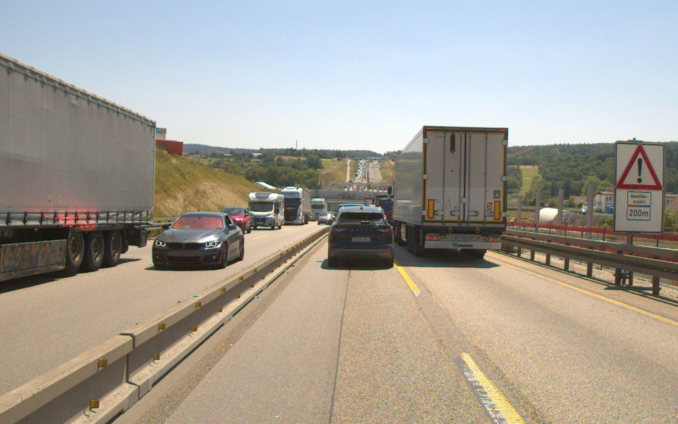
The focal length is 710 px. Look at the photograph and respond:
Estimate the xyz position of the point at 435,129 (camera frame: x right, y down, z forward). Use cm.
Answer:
(289, -233, 2104)

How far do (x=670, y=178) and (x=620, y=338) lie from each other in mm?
8791

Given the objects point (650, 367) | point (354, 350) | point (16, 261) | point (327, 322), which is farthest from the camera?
point (16, 261)

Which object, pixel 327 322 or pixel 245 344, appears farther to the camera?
pixel 327 322

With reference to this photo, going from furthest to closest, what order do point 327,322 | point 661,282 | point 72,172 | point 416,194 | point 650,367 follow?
point 416,194 → point 72,172 → point 661,282 → point 327,322 → point 650,367

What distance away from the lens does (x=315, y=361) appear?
7.17 m

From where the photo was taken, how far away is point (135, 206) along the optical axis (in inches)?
788

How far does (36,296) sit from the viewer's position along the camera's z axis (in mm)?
12308

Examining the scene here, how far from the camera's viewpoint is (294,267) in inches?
748

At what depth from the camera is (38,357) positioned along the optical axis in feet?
24.2

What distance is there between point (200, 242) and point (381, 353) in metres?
11.7

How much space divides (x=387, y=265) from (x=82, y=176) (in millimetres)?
7936

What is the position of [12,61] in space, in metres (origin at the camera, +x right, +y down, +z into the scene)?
(-5.70, -2.51, 12.77)

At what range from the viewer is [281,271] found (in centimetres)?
1635

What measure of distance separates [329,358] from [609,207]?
10842mm

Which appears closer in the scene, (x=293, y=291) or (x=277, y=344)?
(x=277, y=344)

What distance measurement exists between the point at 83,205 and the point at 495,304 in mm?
9489

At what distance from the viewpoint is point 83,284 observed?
14413 millimetres

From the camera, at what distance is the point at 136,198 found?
785 inches

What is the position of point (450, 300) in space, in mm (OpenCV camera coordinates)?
(1901, 1445, 12117)

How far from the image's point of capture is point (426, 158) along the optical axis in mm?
20959

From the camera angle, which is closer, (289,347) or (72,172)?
(289,347)

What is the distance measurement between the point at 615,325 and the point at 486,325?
6.25ft
